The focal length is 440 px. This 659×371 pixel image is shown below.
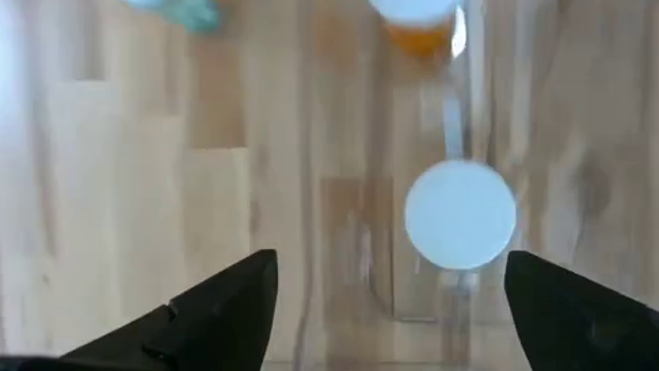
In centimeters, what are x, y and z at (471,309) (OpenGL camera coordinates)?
(8.0, -7.0, -24.1)

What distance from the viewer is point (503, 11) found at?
0.750 feet

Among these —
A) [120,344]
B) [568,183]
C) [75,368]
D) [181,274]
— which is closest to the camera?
[75,368]

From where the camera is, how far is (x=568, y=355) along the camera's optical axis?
0.252 ft

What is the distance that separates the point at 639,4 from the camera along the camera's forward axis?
0.214 meters

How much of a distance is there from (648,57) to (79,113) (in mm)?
329

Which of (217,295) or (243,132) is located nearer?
(217,295)

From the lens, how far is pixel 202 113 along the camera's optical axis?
0.269m

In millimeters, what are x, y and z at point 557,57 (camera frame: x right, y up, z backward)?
(121, 68, -224)

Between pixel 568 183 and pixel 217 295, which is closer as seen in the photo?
pixel 217 295

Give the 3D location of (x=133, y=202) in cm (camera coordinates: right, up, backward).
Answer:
(-12.1, -1.1, -28.2)

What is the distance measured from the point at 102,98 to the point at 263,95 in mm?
104

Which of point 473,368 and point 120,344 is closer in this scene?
point 120,344

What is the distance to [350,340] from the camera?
0.257 meters

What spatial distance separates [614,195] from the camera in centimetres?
22.1

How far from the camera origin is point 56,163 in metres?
0.292

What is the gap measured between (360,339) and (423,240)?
0.109 metres

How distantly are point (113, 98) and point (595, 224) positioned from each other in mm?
291

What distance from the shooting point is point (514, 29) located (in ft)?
0.747

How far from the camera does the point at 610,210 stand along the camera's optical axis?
222mm

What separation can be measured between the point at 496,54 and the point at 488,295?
0.132 metres

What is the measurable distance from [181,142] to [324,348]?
0.496ft

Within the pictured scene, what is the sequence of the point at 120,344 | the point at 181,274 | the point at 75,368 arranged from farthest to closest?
the point at 181,274 > the point at 120,344 > the point at 75,368
